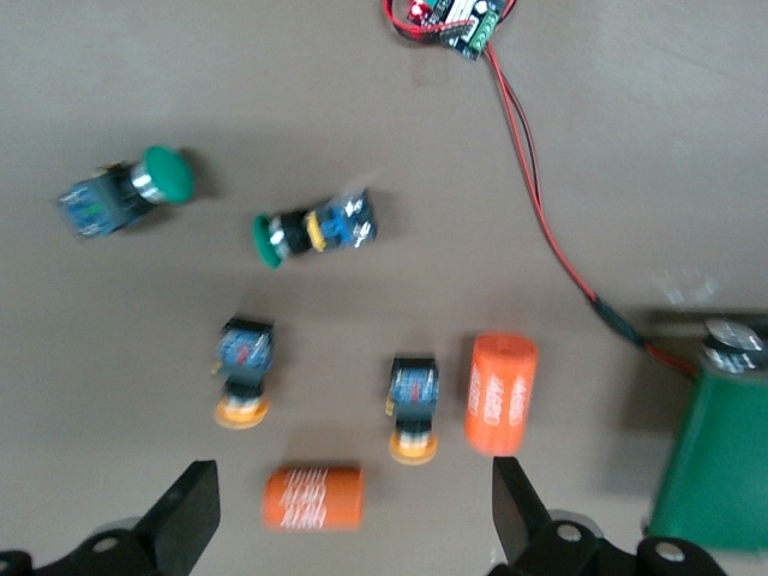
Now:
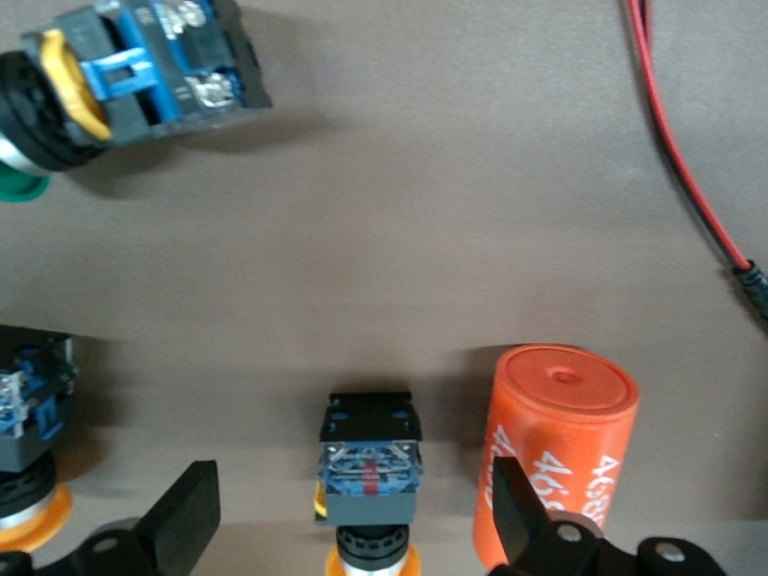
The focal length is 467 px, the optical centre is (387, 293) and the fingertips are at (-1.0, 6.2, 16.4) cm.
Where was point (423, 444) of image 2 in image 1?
[439, 382]
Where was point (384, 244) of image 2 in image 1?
[423, 285]
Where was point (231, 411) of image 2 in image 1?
[346, 362]
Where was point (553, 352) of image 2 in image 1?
[502, 336]
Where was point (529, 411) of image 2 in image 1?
[486, 361]
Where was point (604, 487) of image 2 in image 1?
[520, 400]
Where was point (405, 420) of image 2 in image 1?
[431, 367]
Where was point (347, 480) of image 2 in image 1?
[402, 396]
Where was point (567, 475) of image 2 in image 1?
[502, 393]
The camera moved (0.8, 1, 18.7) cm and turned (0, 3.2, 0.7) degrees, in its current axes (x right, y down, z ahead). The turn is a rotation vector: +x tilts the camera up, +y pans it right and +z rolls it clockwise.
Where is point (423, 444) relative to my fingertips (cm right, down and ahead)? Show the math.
In image 1: (439, 382)
Lens distortion: small
Without the rotation = (439, 382) rotated by (0, -3.2, -0.7) degrees = (414, 381)
Disparity in y = 381 - 444 = -63 px
Pixels from centre = 381 - 293 = 88 px
Depth = (focal length × move down - pixels from centre × move ahead) / disparity = (467 × 1 - 88 × 18.7) / (-63) = (467 - 1645.6) / (-63) = -1178.6 / (-63) = 18.7 cm
Right of the camera = (x - centre x) × depth / focal length = (423 - 387) × 18.7 / 467 = 1.4 cm
Down from the camera = (y - centre y) × depth / focal length = (444 - 293) × 18.7 / 467 = 6.0 cm
Offset = (right, down, depth) - fingertips = (1.4, 6.0, 18.7) - (-1.0, 6.2, 16.4) = (2.4, -0.2, 2.3) cm
Between the fingers? no
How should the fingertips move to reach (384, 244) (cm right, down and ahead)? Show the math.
In image 1: (423, 285)
Lens distortion: small
Without the rotation = (423, 285) rotated by (0, -3.2, -0.7) degrees = (397, 285)
Disparity in y = 285 - 244 = 41 px
Pixels from centre = 285 - 293 = -8 px
Depth = (focal length × move down - pixels from centre × move ahead) / disparity = (467 × 1 - (-8) × 18.7) / 41 = (467 - (-149.6)) / 41 = 616.6 / 41 = 15.0 cm
Right of the camera = (x - centre x) × depth / focal length = (384 - 387) × 15.0 / 467 = -0.1 cm
Down from the camera = (y - centre y) × depth / focal length = (244 - 293) × 15.0 / 467 = -1.6 cm
Offset = (right, down, depth) - fingertips = (-0.1, -1.6, 15.0) - (-1.0, 6.2, 16.4) = (0.9, -7.8, -1.4) cm
Between the fingers? no
